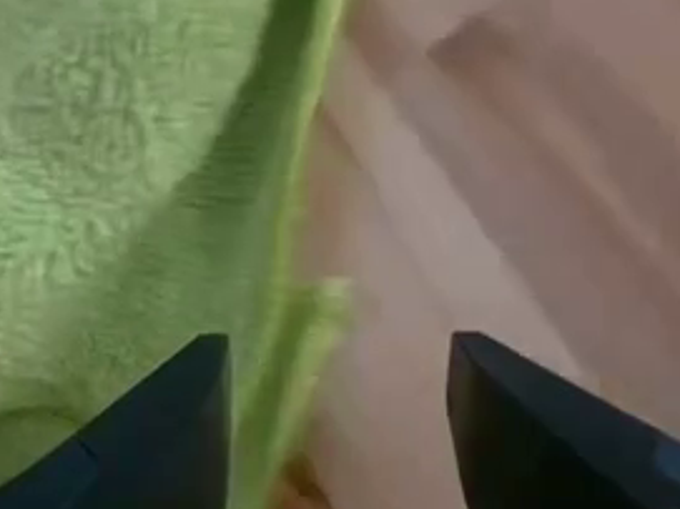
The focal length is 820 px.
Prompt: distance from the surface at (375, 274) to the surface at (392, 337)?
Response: 11 millimetres

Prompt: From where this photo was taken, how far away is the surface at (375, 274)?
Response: 136 millimetres

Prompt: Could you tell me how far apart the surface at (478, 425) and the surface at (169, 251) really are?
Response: 66 millimetres

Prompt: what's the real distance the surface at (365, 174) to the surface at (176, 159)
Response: 32 millimetres

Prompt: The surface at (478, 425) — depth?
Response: 94 millimetres

